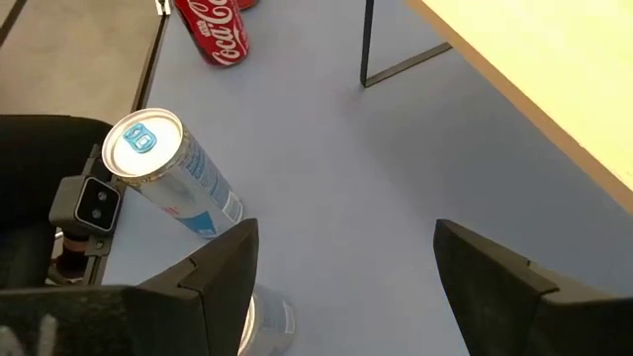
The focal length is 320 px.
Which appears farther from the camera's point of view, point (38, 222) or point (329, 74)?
point (38, 222)

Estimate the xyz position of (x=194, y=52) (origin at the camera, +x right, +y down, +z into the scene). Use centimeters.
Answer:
(-16.8, -17.2, 42.9)

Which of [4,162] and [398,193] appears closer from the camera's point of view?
[398,193]

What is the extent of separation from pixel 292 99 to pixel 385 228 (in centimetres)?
18.7

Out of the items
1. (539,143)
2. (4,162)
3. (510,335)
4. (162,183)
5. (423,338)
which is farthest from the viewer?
(4,162)

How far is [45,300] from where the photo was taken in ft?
0.118

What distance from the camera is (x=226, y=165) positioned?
0.346 metres

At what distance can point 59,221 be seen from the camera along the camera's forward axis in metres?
0.274

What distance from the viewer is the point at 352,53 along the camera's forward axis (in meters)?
0.404

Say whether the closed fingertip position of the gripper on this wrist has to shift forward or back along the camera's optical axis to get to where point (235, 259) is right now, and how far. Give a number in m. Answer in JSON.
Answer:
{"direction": "back", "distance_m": 0.030}

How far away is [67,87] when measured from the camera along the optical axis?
172.1 cm

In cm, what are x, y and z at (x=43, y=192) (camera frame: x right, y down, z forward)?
(-50.5, 2.3, 57.8)

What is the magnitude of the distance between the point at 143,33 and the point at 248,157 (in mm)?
1976

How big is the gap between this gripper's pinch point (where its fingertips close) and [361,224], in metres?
0.200

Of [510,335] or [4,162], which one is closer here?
[510,335]

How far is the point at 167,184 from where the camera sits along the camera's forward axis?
0.205 metres

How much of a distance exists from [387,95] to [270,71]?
14.9 cm

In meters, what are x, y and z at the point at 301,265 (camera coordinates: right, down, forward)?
(-0.016, 0.078, 0.292)

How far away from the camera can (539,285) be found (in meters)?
0.064

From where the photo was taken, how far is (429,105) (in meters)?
0.360

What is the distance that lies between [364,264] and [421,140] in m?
0.146

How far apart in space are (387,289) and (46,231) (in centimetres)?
72.0

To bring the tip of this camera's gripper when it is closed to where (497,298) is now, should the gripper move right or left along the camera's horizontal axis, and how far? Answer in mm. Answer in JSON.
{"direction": "right", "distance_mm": 31}

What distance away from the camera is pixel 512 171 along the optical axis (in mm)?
316

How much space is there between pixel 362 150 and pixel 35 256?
69.4 cm

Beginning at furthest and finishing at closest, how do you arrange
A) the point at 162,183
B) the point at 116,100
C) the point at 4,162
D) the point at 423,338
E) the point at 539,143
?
1. the point at 116,100
2. the point at 4,162
3. the point at 539,143
4. the point at 423,338
5. the point at 162,183

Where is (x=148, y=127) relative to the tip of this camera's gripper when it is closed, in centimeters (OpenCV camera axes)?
(-12.0, -5.3, 9.6)
